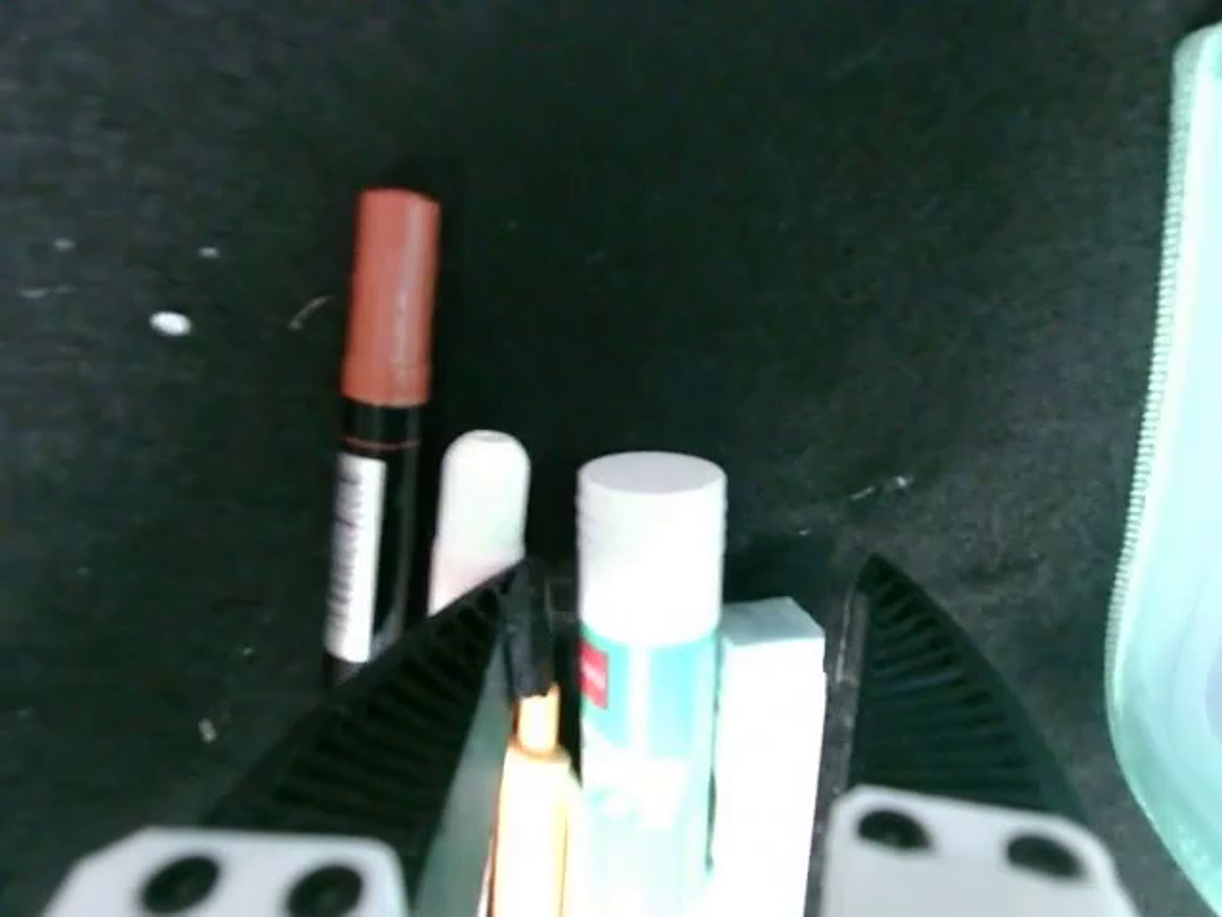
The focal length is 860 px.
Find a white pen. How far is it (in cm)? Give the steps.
Location: (480, 505)
Edge pixels: (437, 519), (525, 526)
Size in pixels = sqrt((525 - 437)^2 + (526 - 519)^2) = 88 px
True size ≈ 1.3 cm
Distance = focal length * true size / size in pixels = 860 * 1.3 / 88 = 12.7 cm
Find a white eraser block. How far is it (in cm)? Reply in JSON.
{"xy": [768, 709], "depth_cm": 14.0}
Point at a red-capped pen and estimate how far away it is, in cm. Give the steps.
Location: (386, 383)
Edge pixels: (341, 434), (419, 440)
Size in pixels = sqrt((419 - 341)^2 + (440 - 434)^2) = 78 px
True size ≈ 1.1 cm
Distance = focal length * true size / size in pixels = 860 * 1.1 / 78 = 12.1 cm
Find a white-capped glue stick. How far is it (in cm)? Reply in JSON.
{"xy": [650, 575], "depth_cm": 12.4}
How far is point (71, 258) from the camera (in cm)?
11.3
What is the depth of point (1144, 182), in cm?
14.7
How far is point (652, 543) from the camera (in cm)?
12.3
